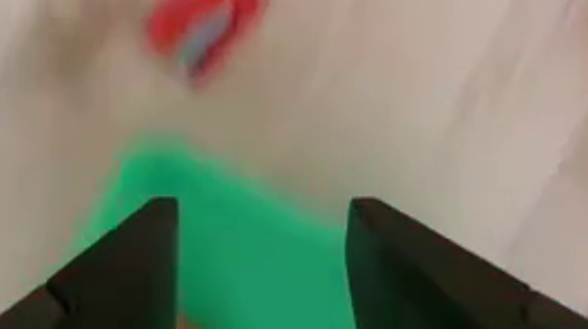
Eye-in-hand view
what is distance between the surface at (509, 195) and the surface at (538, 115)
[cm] 3.1 cm
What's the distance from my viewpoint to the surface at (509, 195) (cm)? 27.6 cm
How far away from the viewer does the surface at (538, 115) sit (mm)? 271 mm
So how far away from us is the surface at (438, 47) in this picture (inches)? 10.0 in
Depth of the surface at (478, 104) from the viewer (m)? 0.263 m
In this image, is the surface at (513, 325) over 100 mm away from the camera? No
